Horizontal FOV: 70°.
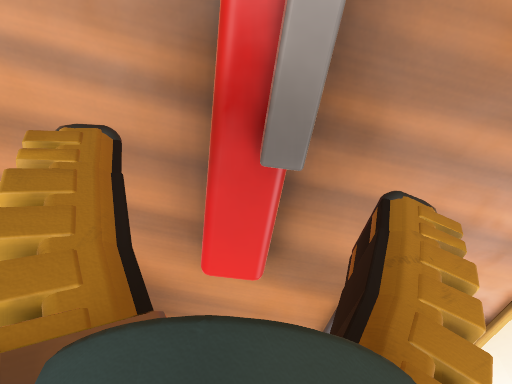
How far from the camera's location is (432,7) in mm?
145

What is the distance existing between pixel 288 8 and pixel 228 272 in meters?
0.136

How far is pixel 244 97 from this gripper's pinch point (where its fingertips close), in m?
0.050

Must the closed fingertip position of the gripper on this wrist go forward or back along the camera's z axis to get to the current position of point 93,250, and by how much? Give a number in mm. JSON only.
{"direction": "back", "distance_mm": 48}

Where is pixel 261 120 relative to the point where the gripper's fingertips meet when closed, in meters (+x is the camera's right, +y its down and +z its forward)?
(0.005, -0.035, 0.030)

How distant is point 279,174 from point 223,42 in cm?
6.0

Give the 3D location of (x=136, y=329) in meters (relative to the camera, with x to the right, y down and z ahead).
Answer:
(-0.015, 0.017, 0.045)

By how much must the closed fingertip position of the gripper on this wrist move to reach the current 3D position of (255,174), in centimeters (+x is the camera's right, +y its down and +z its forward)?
(0.3, -1.4, 4.5)

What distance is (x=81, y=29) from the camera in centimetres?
15.2

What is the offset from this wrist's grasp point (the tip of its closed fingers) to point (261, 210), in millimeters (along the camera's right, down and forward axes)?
(6, 3, 57)

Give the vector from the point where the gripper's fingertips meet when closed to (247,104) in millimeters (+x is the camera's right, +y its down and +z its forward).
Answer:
(0, -41, 26)

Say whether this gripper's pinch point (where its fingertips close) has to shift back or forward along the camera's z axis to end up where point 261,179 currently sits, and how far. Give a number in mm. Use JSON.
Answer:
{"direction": "forward", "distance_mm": 47}

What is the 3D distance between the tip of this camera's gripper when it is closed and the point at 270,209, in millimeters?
58

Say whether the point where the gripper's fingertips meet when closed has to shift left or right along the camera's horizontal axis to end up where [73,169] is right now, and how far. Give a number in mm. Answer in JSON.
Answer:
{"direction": "left", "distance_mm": 40}

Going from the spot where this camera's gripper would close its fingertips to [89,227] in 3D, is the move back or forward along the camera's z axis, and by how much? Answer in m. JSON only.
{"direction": "back", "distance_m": 0.044}

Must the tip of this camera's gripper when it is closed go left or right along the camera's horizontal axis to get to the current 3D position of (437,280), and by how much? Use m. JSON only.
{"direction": "right", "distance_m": 0.046}

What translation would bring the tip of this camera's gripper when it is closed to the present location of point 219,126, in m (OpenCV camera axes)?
(-0.012, -0.033, 0.033)

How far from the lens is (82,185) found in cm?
8.4

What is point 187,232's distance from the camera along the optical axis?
217 mm

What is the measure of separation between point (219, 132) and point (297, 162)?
35mm
